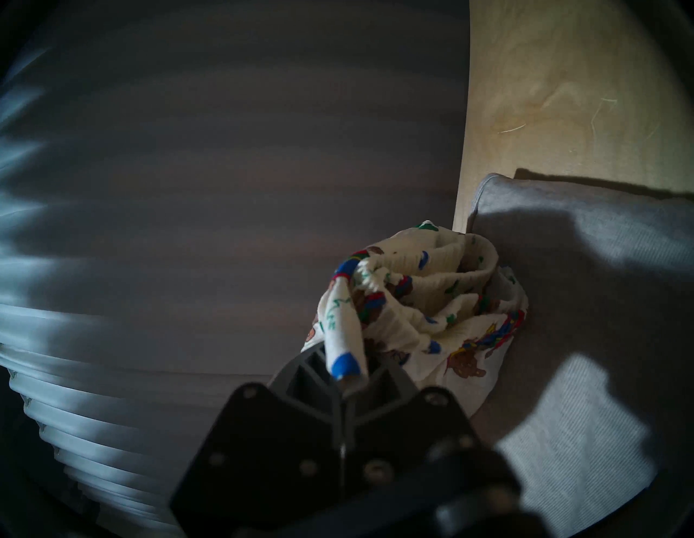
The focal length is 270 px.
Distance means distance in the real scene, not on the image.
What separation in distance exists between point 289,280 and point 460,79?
789 mm

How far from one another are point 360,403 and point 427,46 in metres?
0.90

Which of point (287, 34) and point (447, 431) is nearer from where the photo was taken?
point (447, 431)

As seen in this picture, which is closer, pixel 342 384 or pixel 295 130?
pixel 342 384

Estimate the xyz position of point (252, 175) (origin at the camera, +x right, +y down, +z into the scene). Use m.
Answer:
(-0.252, -0.253, 0.715)

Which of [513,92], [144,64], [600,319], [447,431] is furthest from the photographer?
[144,64]

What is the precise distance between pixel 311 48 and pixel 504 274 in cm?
77.0

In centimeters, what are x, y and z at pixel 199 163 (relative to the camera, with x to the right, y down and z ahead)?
(-40.0, -28.7, 69.0)

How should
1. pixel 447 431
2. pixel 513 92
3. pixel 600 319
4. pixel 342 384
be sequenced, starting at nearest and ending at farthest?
1. pixel 447 431
2. pixel 342 384
3. pixel 600 319
4. pixel 513 92

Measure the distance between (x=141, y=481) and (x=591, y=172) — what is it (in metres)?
2.08

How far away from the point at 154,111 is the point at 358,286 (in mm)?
861

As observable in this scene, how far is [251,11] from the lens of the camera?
1.895ft

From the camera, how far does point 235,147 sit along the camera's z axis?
687 mm

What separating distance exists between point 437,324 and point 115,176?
960 millimetres

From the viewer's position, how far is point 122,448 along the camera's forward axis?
3.446 feet

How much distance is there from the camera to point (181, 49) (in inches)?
23.16

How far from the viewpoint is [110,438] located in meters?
1.03

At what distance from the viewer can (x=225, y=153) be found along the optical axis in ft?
2.26

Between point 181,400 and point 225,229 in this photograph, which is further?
point 181,400

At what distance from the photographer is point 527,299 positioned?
0.534 ft

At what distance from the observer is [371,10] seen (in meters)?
0.60

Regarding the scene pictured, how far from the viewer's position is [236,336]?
2.907 ft

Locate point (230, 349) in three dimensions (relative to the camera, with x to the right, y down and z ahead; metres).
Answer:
(-0.397, 0.293, 0.904)
